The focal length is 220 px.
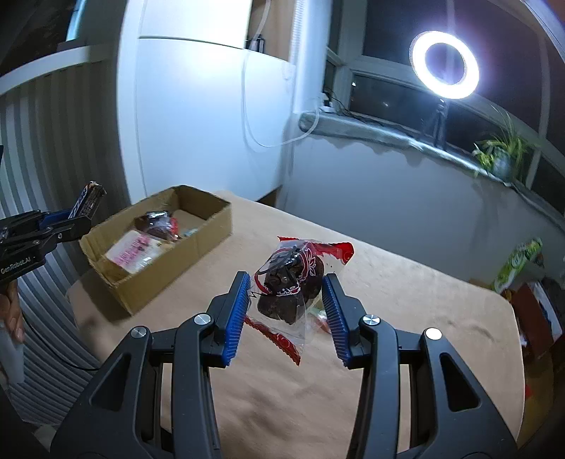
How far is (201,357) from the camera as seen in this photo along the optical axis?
6.1 centimetres

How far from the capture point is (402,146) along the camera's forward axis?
64.5 cm

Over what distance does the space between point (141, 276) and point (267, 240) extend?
0.236m

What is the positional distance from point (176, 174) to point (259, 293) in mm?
431

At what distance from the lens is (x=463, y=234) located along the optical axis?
641 mm

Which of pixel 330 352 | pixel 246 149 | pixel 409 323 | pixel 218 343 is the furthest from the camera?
pixel 246 149

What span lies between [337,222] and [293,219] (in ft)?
1.546

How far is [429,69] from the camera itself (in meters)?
0.502

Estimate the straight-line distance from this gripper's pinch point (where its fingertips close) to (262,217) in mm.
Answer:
348

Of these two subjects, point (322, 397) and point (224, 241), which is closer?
point (322, 397)

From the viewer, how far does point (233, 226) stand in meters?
0.437

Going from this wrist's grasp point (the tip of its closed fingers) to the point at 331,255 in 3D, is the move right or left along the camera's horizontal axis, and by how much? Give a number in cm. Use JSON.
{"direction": "right", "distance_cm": 2.8}

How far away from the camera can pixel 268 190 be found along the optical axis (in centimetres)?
86.7

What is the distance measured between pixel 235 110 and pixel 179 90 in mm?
200

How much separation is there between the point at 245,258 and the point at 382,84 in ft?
4.845

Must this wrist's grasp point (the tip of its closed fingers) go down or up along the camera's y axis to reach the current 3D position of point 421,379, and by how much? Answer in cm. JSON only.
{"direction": "down", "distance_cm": 1.9}

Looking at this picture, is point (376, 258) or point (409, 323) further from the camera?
point (376, 258)

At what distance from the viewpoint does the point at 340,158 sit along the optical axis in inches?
30.78

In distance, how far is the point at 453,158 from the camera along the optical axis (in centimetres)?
56.4

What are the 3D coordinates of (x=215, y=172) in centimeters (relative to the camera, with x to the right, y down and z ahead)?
(-18.4, -13.7, 56.1)

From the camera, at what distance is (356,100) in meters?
1.297

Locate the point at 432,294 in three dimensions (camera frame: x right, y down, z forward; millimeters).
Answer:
(273, 131, 315)

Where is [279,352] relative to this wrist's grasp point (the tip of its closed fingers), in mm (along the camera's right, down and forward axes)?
(-5, 119, 99)

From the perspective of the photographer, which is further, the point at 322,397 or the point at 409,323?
the point at 409,323

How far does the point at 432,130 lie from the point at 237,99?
2.339 ft

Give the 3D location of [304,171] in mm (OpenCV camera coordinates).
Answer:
(88, -215, 878)

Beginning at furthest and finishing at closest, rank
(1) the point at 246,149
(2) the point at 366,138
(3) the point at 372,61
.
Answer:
(3) the point at 372,61 > (2) the point at 366,138 > (1) the point at 246,149
